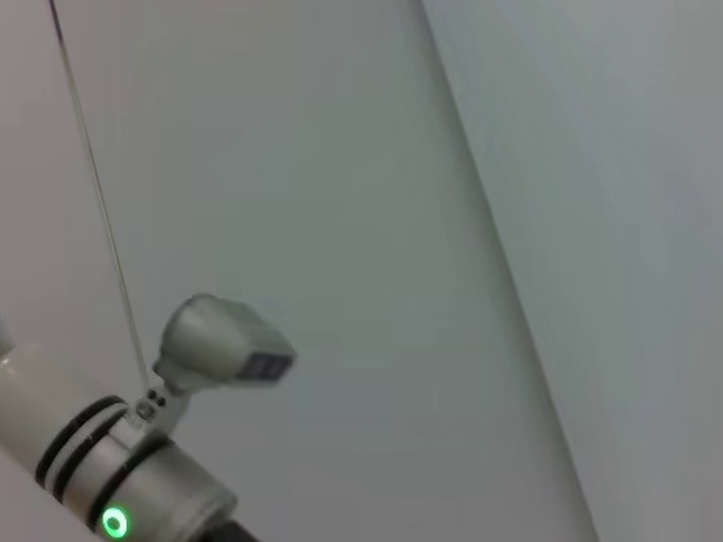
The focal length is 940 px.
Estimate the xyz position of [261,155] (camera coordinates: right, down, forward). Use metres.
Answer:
(-0.093, -0.108, 0.887)

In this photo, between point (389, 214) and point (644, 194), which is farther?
point (389, 214)

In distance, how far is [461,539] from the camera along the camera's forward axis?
0.837m

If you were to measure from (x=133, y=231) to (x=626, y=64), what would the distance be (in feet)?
1.415

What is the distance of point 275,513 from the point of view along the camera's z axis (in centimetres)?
79.5

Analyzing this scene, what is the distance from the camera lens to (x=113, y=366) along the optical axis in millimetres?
785

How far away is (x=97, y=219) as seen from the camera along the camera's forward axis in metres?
0.821

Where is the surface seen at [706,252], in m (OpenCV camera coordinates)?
(0.246, -0.013, 0.667)

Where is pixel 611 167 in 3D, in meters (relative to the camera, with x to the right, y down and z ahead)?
(0.199, -0.082, 0.749)

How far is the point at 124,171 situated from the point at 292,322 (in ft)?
0.649

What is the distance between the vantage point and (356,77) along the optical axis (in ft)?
3.099

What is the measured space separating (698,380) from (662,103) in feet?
0.675

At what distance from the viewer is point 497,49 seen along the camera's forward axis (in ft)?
2.858

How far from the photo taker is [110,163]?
0.840 meters

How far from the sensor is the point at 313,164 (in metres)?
0.902

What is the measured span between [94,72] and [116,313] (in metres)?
0.223

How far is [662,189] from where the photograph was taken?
27.50 inches

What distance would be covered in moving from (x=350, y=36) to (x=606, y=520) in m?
0.526

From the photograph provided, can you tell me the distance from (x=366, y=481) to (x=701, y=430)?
28.8 cm
